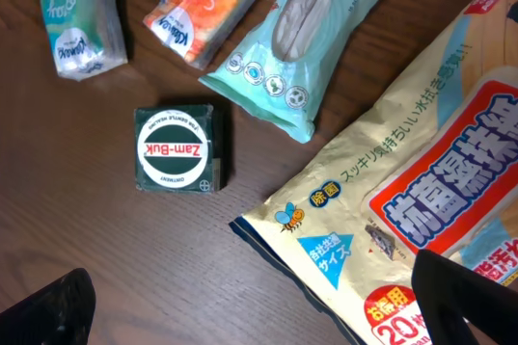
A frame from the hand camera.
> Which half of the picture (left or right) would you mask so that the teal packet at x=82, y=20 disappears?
left
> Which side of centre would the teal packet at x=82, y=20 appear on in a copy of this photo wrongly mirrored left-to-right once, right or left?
right
